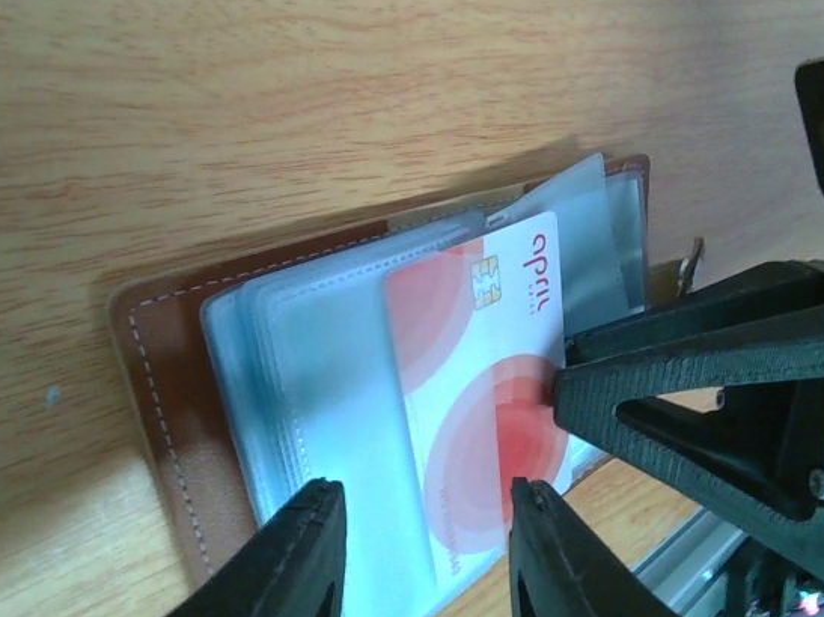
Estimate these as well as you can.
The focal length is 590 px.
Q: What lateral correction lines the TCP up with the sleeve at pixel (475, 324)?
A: 1.0 cm right.
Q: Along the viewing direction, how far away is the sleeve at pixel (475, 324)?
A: About 13.9 cm.
